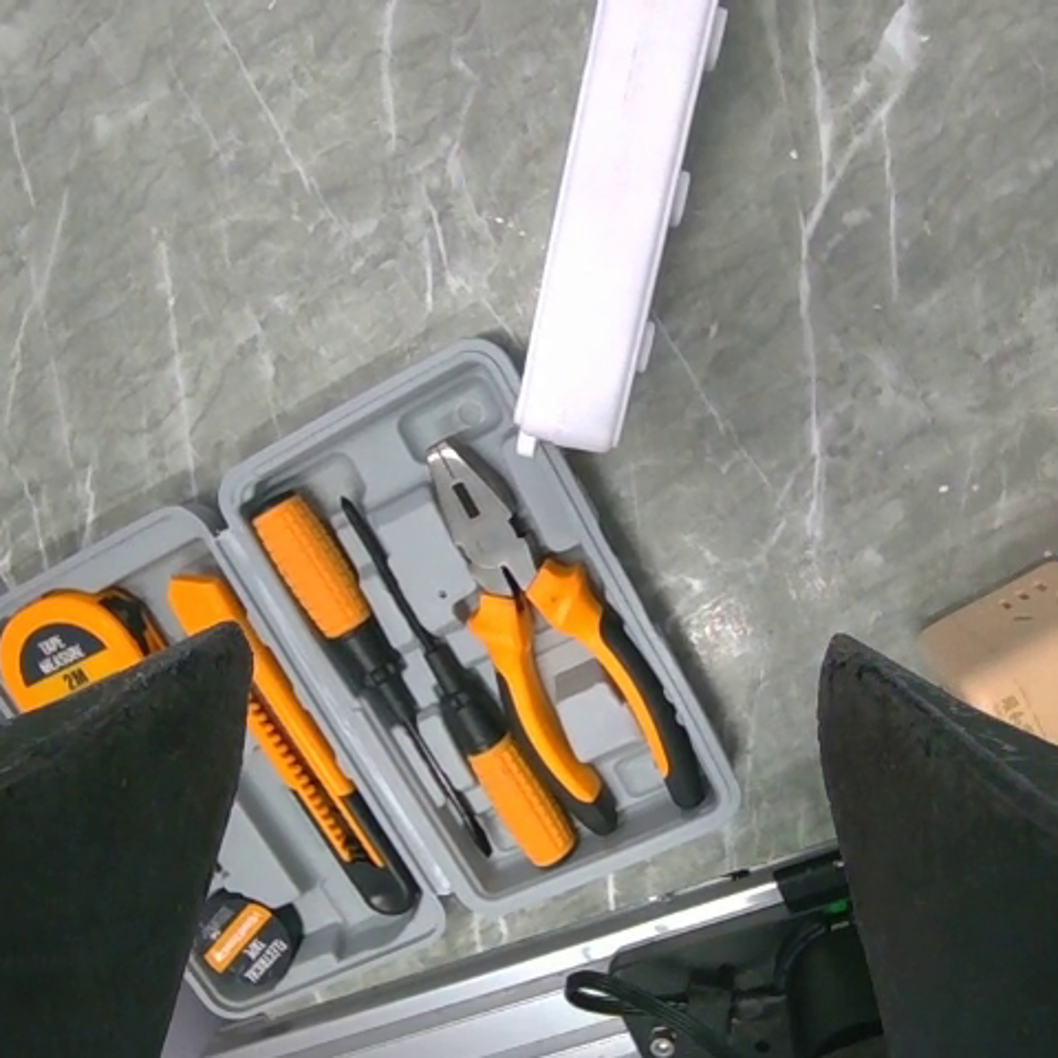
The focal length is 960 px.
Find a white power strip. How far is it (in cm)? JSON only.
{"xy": [655, 76], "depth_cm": 24.1}
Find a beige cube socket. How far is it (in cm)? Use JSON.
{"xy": [1045, 651], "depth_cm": 28.9}
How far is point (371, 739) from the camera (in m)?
0.361
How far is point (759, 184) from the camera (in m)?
0.318
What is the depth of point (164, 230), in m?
0.346
